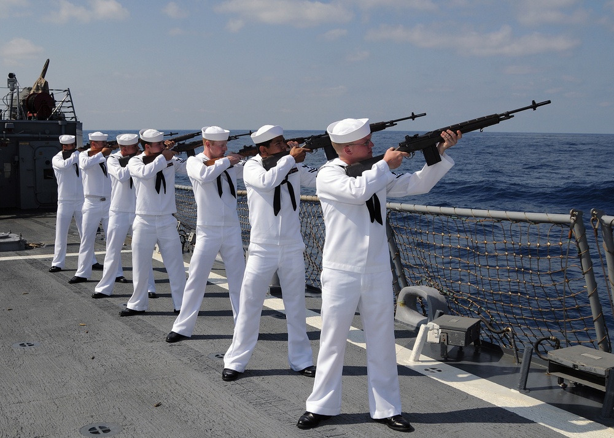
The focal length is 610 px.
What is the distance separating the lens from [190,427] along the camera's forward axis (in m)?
3.74

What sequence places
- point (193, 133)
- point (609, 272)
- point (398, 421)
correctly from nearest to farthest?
point (398, 421)
point (609, 272)
point (193, 133)

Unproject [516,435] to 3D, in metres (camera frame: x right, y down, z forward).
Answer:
(1.24, 1.29, 3.62)

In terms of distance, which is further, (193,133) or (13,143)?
(13,143)

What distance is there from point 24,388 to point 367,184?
2830 millimetres

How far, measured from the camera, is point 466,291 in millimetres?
12289

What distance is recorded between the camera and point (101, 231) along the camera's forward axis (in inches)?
470

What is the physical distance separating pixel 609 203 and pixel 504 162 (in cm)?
2316

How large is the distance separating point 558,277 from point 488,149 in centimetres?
5840

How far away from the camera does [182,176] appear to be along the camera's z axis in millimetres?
36219

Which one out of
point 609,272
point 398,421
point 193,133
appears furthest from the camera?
point 193,133

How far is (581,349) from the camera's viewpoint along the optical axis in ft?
14.0

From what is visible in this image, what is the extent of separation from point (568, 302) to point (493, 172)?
101ft

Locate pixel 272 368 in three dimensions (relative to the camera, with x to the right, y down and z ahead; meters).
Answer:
(-0.27, 1.18, 4.83)

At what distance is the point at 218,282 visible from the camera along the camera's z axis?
785 cm

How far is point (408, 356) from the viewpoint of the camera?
16.6ft

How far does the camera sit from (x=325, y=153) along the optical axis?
5262mm

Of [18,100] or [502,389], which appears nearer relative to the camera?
[502,389]

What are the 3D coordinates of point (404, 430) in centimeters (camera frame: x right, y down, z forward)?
(59, 128, 370)

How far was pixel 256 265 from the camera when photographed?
4.66 meters

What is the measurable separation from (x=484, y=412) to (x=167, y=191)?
13.0 feet

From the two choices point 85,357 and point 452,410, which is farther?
point 85,357

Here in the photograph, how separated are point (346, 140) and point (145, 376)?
2348 mm
